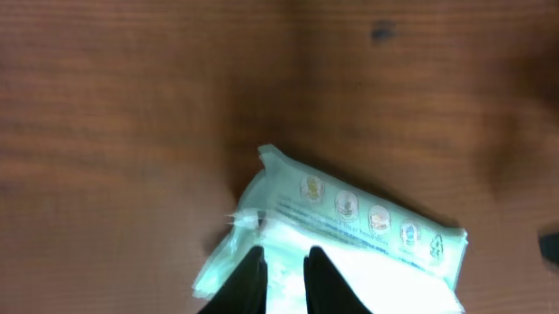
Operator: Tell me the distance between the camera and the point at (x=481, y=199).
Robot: ~6.8 inches
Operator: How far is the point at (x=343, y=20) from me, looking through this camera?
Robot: ~6.9 inches
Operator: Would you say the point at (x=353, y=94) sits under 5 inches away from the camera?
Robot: no
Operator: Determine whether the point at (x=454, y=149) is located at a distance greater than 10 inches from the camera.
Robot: no
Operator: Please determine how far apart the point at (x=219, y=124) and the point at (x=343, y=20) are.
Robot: ~3.8 inches
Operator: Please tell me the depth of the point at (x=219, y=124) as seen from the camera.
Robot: ~6.7 inches
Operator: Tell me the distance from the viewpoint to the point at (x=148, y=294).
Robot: ~6.5 inches
